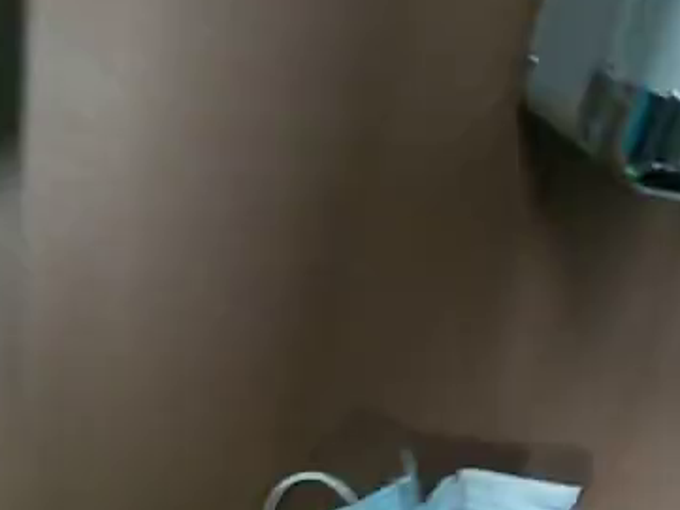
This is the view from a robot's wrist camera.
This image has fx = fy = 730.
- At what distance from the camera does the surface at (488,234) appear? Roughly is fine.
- 34 cm
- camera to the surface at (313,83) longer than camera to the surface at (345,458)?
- No
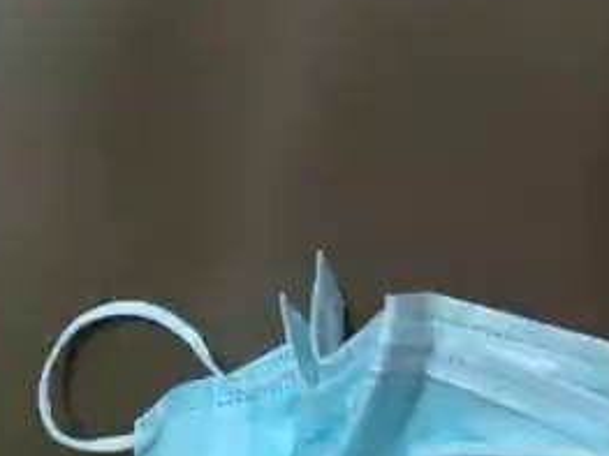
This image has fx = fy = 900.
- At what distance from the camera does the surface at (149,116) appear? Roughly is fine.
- 22 cm
